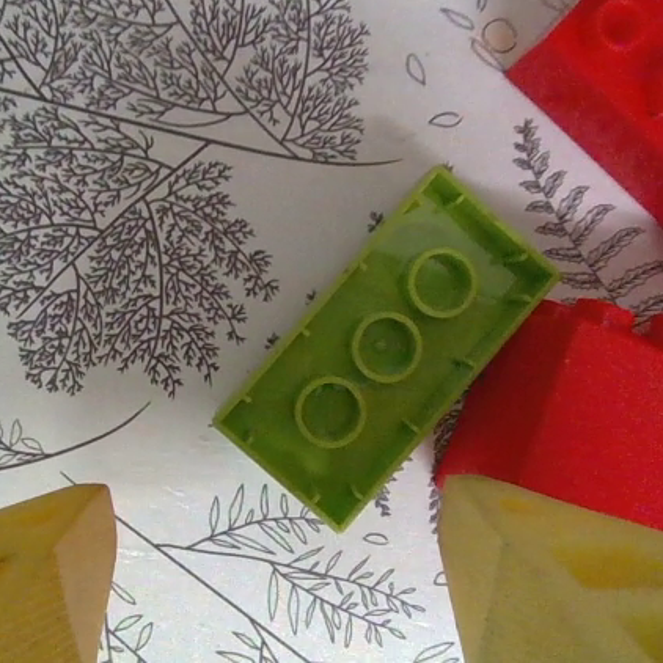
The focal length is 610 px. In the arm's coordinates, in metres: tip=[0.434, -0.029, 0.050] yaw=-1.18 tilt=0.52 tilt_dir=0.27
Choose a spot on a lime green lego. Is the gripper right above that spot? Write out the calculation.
Lime green lego: at (387, 346)
Spot straight below the gripper: (268, 473)
Gap right in the image ≈ 0.024 m
Gap up in the image ≈ 0.024 m
Image right, in the arm's axes = (cos(yaw), sin(yaw)) = (cos(-1.18), sin(-1.18)) = (0.381, -0.925)
Image up, in the arm's axes = (-sin(yaw), cos(yaw)) = (0.925, 0.381)
Move = gap right × image right + gap up × image up = 0.024 × (0.381, -0.925) + 0.024 × (0.925, 0.381) = (0.031, -0.013) m
Target = tip + move = (0.434, -0.029) + (0.031, -0.013) = (0.465, -0.042) m
Length of the move = √(0.031² + (-0.013)²) = 0.034 m
Lined up (within 0.02 m)? 0.034 ≥ 0.02, so no
